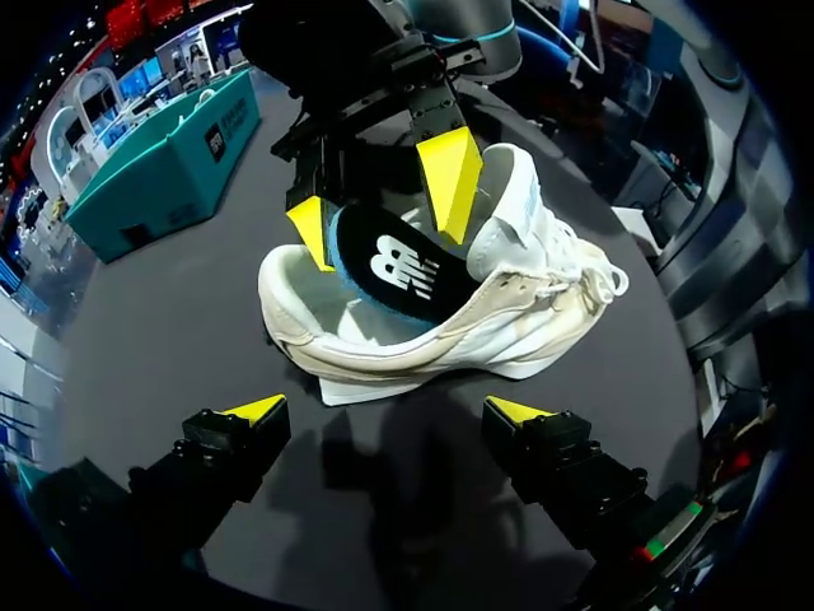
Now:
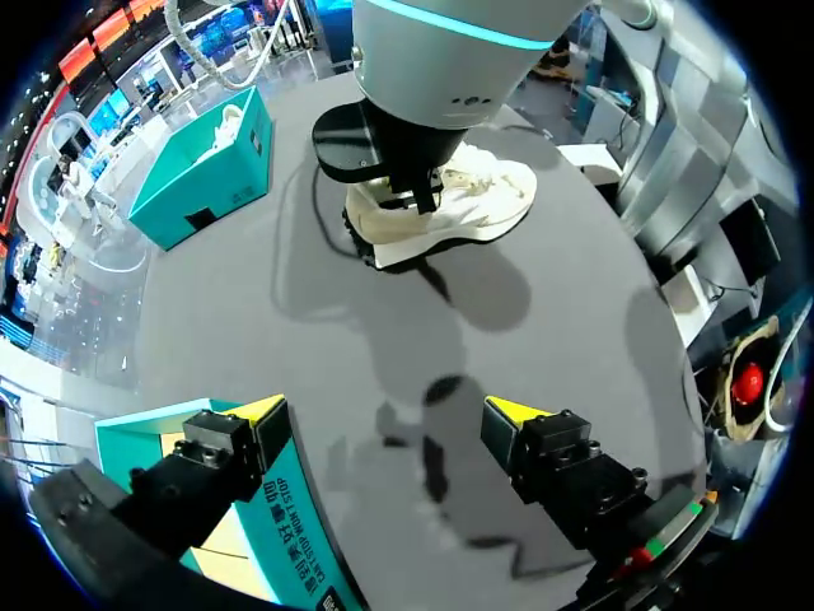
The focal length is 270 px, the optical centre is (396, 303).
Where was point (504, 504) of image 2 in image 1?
out of view
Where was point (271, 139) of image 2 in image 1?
[248, 142]
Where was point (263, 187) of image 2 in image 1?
[210, 208]
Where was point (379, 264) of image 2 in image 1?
[326, 398]
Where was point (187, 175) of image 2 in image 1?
[121, 173]
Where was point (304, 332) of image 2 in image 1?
hidden
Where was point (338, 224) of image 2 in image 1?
hidden
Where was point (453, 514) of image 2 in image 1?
out of view
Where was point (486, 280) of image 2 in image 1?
hidden
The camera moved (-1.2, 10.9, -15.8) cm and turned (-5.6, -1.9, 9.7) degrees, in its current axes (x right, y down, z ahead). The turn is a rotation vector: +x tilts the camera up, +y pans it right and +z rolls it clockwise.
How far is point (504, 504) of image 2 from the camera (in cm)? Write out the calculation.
In image 1: out of view, so can't triangulate
Depth by eye ≈ 22.8 cm
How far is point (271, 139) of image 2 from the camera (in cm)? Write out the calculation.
In image 1: (248, 142)
Lens distortion: too large to triangulate
Depth by eye ≈ 54.9 cm
